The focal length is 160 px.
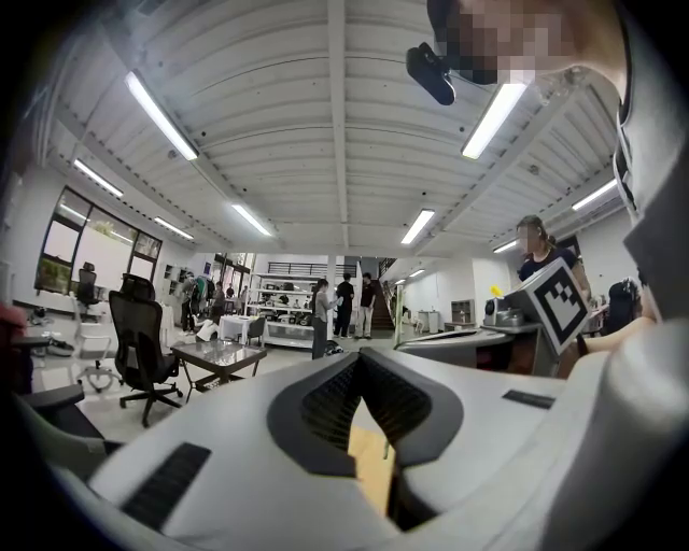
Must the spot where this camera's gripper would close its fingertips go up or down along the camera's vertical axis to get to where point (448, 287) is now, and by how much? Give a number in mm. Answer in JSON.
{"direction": "down", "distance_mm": 437}

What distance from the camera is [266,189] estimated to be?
2.243m

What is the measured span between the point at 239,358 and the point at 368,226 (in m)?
3.051

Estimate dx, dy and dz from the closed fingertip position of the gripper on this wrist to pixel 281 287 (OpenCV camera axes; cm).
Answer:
(-177.1, 35.9, 356.6)

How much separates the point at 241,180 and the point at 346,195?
5.339 ft

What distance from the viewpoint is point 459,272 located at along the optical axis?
389.1cm

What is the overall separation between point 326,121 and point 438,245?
380.8cm

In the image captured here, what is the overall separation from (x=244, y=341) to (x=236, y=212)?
2471 millimetres

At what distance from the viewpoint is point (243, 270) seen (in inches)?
175.55

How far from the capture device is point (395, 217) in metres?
2.953

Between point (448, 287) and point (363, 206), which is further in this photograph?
point (448, 287)

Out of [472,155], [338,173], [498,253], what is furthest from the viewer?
[498,253]

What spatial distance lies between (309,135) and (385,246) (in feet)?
10.864

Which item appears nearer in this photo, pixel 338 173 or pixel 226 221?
pixel 338 173

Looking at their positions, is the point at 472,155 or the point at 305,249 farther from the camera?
the point at 305,249

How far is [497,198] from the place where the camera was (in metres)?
1.981

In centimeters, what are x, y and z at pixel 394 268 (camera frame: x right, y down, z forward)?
(112.0, -6.3, 450.5)

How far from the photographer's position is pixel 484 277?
3.380 metres

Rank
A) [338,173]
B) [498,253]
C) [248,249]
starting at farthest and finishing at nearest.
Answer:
[248,249], [498,253], [338,173]

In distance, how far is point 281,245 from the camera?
4148mm

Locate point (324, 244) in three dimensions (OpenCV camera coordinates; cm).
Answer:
(-82.3, -70.6, 431.1)

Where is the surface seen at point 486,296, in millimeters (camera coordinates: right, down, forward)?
(3173, 628, 3276)

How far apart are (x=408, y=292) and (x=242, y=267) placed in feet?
16.817

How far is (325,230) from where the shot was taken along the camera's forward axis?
11.735 feet

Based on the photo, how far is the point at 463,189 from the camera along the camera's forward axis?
6.569ft

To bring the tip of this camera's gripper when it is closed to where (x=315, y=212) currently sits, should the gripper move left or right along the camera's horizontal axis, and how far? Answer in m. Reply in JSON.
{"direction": "left", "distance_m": 0.741}

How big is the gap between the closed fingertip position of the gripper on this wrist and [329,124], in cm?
192.9
